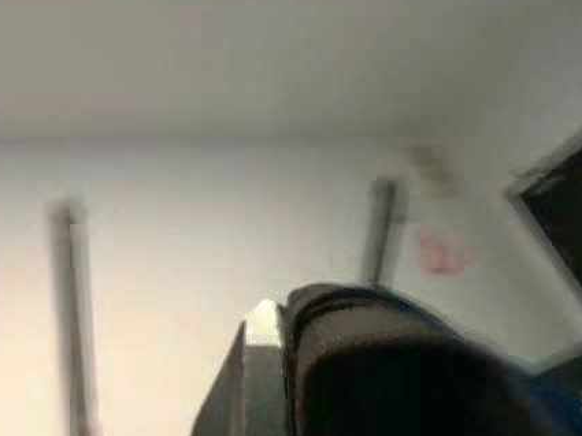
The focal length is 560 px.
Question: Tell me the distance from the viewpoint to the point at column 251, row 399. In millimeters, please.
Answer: 73

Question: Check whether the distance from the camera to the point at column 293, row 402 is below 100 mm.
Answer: yes

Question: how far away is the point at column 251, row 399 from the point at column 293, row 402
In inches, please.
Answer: 0.2

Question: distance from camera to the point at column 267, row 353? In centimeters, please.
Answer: 8.2

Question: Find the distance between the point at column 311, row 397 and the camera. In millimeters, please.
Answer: 69

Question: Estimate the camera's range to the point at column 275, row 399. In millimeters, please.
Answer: 74

